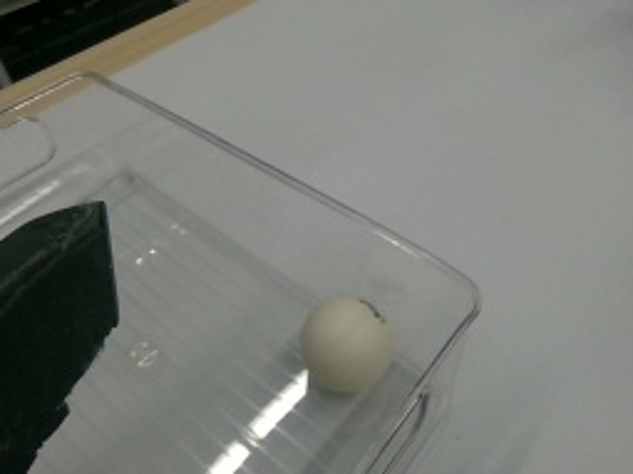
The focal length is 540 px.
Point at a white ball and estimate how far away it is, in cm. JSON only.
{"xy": [346, 346], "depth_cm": 21.9}
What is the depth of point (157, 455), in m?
0.233
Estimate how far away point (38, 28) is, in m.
2.084
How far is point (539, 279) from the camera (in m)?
0.292
